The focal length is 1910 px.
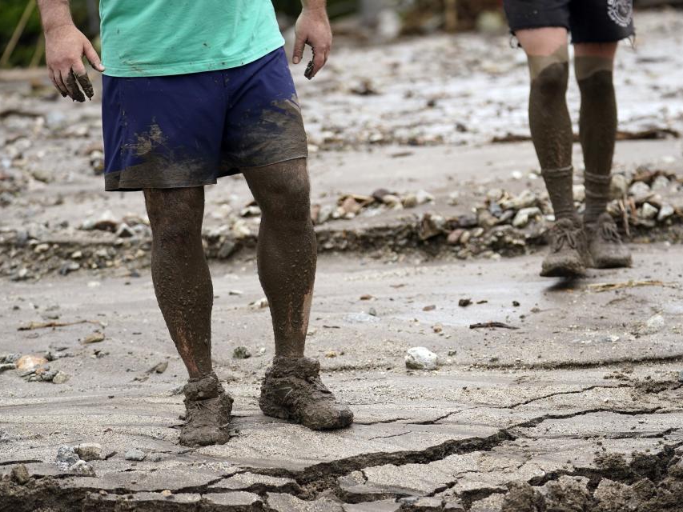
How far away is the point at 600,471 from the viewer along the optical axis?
5148mm

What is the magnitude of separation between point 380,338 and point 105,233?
3.72 m

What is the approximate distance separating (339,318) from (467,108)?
28.4ft

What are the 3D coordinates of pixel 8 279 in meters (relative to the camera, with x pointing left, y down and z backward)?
(1.76, 0.12, -10.06)

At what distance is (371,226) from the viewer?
10031mm

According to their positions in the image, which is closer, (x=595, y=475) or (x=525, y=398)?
(x=595, y=475)

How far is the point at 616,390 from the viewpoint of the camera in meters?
6.09

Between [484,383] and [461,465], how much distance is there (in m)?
1.10

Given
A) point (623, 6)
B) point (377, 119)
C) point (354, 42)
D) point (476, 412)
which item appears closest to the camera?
point (476, 412)

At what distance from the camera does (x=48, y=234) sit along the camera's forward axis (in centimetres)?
1077

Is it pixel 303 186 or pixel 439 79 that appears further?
pixel 439 79

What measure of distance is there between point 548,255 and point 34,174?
6.37 meters

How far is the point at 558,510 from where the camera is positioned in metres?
4.89

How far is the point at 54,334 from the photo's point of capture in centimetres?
793

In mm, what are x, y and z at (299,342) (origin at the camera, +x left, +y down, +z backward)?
(124, 256, -5664)

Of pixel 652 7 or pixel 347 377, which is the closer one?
pixel 347 377

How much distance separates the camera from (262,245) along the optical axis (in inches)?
216

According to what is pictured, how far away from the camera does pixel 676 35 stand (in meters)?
25.5

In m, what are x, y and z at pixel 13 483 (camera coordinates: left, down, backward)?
(0.89, 0.62, -5.16)

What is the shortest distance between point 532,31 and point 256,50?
271cm

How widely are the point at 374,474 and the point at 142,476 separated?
2.07 ft

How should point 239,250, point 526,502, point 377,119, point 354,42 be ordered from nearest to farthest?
point 526,502
point 239,250
point 377,119
point 354,42

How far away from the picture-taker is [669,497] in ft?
16.2
